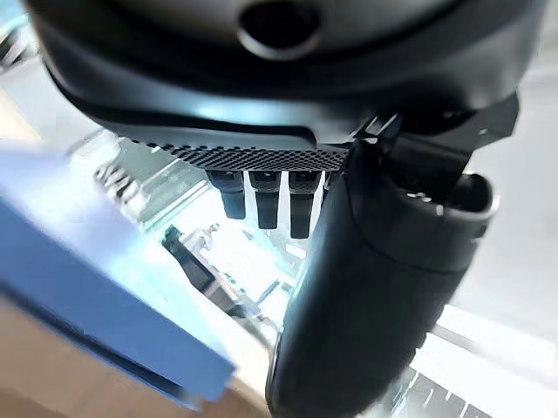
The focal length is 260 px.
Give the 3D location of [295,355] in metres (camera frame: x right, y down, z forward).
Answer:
(0.001, 0.043, 0.083)

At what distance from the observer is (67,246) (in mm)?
136

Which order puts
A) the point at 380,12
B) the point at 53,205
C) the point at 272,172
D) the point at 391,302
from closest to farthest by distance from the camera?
1. the point at 380,12
2. the point at 391,302
3. the point at 272,172
4. the point at 53,205

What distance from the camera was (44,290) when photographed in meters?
0.130

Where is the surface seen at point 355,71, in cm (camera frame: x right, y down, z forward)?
(1.1, -2.5, 4.4)

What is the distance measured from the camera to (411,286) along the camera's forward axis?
6.2 centimetres

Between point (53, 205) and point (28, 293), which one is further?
point (53, 205)

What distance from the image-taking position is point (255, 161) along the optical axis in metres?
0.094

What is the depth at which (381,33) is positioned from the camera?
4.1cm

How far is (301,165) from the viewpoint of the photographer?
100 millimetres

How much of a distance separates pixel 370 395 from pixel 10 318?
0.857 ft

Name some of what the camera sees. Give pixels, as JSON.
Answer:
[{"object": "folder", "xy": [79, 287]}]

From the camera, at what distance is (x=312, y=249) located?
76mm

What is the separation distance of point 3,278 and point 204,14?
15.7 cm

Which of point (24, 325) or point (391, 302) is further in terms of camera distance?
point (24, 325)

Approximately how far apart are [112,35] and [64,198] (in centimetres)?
24.5

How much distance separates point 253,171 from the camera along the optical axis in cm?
12.0
